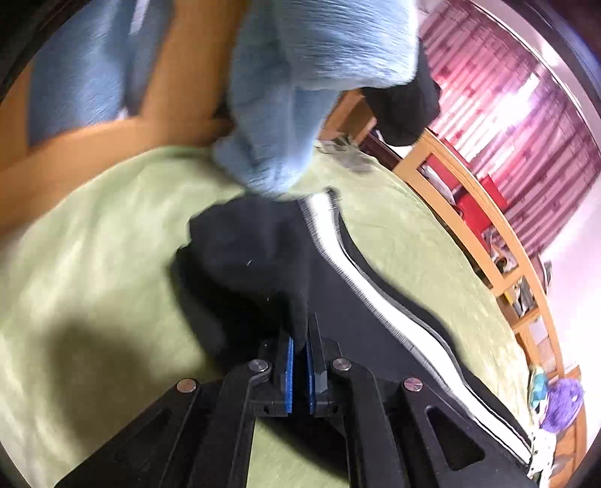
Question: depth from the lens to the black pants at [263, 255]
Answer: 178mm.

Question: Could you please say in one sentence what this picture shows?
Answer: A black gripper is reaching toward a dark garment with a white stripe that lies on a bed.

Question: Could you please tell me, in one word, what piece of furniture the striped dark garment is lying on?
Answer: Bed

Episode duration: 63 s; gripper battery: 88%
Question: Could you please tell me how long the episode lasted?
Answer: 63 s

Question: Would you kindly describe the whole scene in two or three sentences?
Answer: A bed with a light green cover and a wooden frame fills most of the view, with a dark, white-striped garment lying on it in front of a black gripper. Light blue fabric hangs over the wooden frame at the top. Pink patterned curtains hang in the background on the right, and a fuzzy purple item is near the right edge.

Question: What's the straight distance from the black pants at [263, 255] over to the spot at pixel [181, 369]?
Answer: 109mm.

